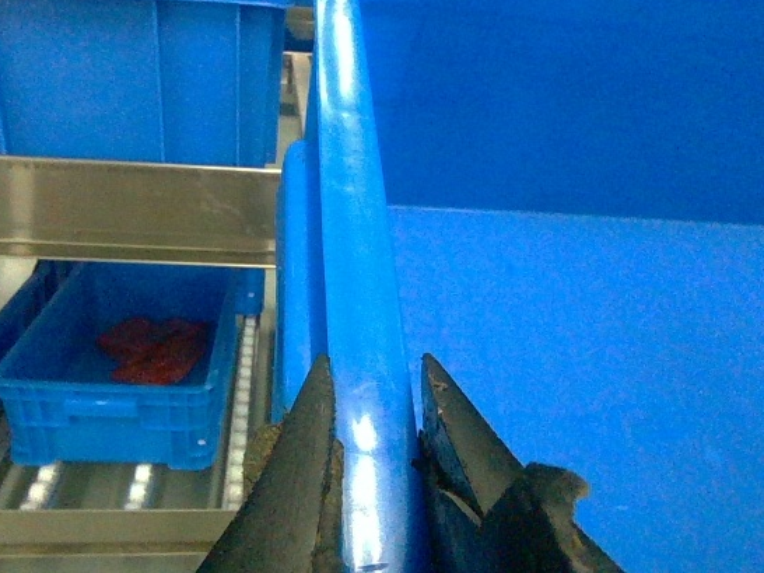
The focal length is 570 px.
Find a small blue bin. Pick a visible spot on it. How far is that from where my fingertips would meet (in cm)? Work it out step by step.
Where the fingertips would meet: pixel (379, 381), depth: about 10.0 cm
Small blue bin: pixel (69, 412), depth: about 82.3 cm
Forward = object depth - fingertip depth = 82.3 - 10.0 = 72.3 cm
Right of the fingertips: about -38.6 cm
Down from the fingertips: about 21.0 cm
Distance = sqrt(forward^2 + right^2 + down^2) = sqrt(72.3^2 + (-38.6)^2 + 21.0^2) = 84.6 cm
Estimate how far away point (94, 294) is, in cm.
105.1
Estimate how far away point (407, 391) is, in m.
0.10
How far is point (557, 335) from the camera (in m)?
0.30
